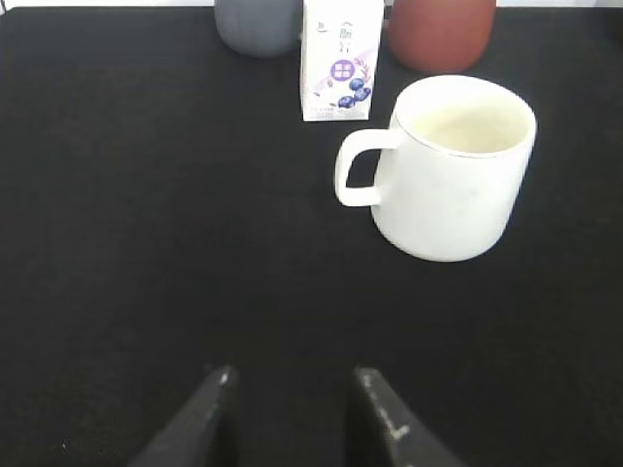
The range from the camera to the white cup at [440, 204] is 34.0 cm.
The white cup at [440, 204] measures 10.3 cm across.
